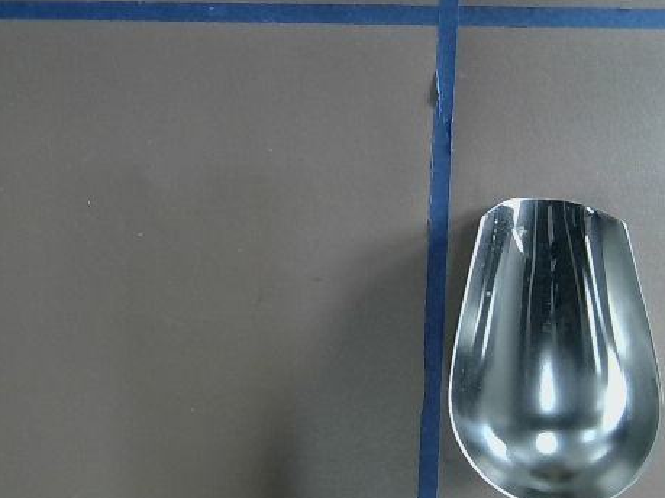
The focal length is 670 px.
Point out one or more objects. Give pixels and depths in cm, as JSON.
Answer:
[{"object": "metal scoop", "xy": [554, 365], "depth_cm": 32.5}]

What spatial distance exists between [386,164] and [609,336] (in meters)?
0.139

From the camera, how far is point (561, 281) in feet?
1.084

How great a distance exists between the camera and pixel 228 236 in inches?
13.96

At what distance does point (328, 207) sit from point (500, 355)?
0.115 m

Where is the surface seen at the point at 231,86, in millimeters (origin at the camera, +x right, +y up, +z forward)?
(-53, 85, 354)

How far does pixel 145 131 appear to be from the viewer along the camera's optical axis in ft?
1.168

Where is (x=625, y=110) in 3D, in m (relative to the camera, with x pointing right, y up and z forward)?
(0.149, 0.070, 0.347)

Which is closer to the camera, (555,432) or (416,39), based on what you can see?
(555,432)

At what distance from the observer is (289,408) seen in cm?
35.4

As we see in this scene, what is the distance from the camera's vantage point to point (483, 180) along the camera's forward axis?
349 mm

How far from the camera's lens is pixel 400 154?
351 mm

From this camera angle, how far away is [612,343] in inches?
12.66

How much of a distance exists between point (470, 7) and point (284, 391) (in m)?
0.221

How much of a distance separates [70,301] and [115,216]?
5.2 cm

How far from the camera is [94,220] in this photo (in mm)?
357

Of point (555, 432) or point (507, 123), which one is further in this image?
point (507, 123)
